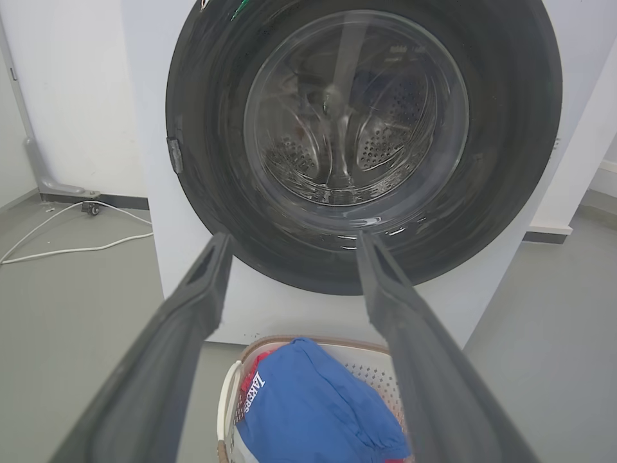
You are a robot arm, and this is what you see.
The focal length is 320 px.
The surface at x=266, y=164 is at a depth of 19.3 inches.
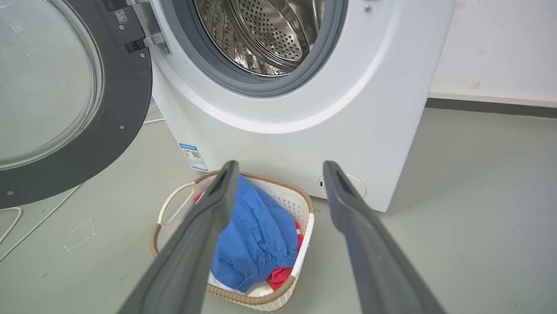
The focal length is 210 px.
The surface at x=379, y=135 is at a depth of 15.5 inches.
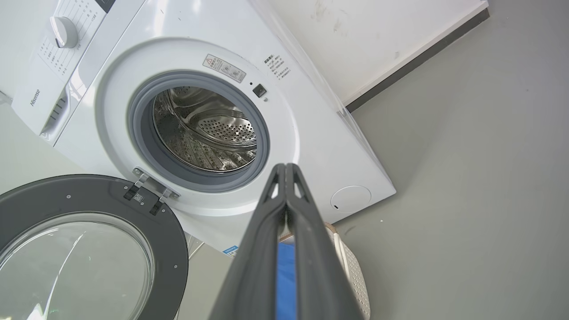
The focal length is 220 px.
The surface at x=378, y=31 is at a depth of 35.4 inches.
